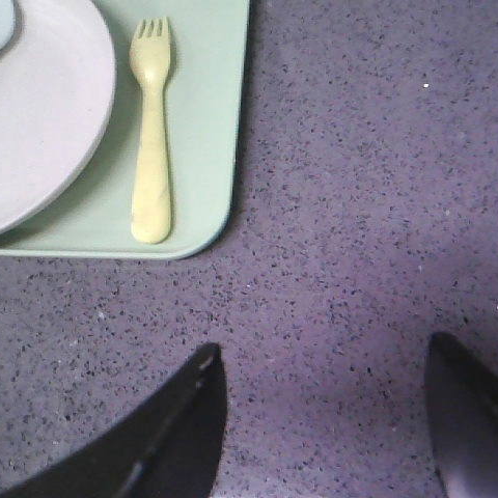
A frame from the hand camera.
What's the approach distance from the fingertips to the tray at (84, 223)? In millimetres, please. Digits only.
185
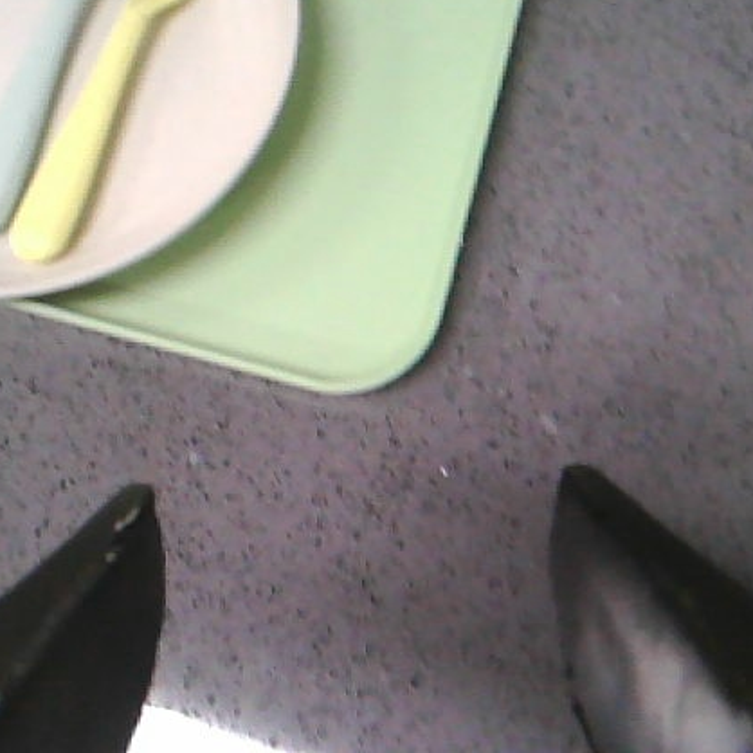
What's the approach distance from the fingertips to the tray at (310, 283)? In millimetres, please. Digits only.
194
